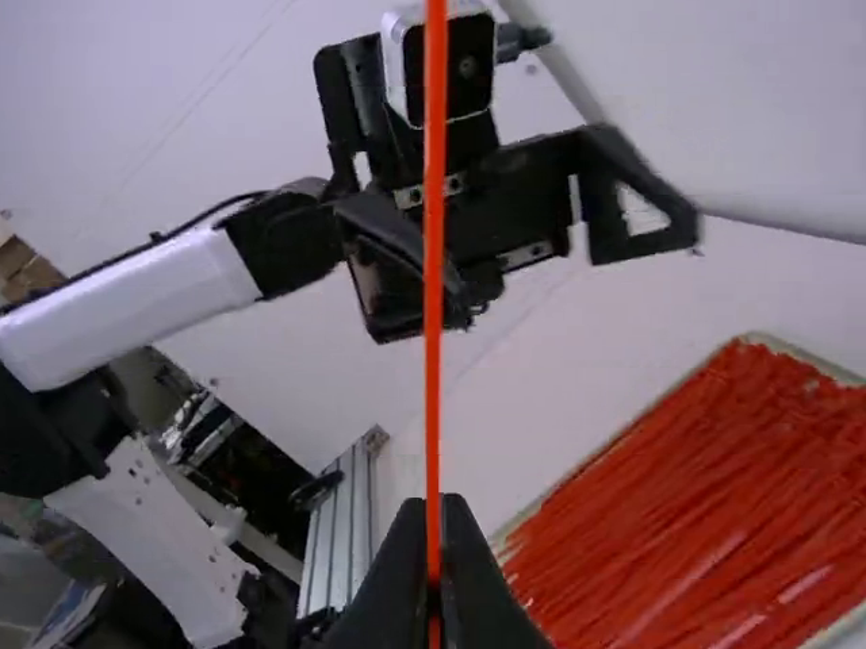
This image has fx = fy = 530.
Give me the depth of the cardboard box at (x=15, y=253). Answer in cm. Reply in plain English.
Estimated at 238.9 centimeters.
